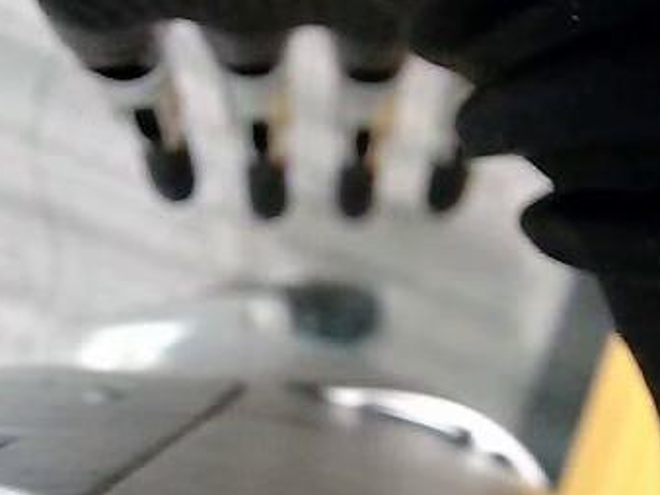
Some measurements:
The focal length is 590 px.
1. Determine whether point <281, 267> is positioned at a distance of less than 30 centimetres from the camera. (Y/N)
N
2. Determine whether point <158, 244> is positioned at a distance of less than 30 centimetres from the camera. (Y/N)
N
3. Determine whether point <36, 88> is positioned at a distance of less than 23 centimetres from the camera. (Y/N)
N
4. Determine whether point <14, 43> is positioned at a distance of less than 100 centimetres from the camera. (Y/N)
Y
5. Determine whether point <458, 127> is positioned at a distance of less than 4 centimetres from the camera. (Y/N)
N
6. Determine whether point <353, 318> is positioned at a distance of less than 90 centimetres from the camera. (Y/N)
Y
